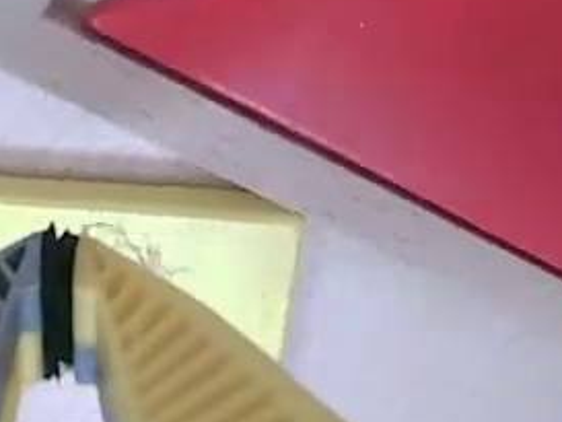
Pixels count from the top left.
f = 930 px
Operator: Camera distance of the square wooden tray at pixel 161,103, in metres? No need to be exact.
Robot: 0.14m or so.
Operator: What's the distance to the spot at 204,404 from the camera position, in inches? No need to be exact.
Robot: Around 4in.
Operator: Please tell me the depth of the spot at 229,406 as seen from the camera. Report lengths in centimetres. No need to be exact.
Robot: The depth is 10cm.
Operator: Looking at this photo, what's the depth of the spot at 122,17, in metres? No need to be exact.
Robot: Close to 0.13m.
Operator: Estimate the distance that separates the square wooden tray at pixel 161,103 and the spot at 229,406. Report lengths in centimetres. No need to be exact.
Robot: I get 6cm.
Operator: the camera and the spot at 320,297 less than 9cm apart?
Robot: nope
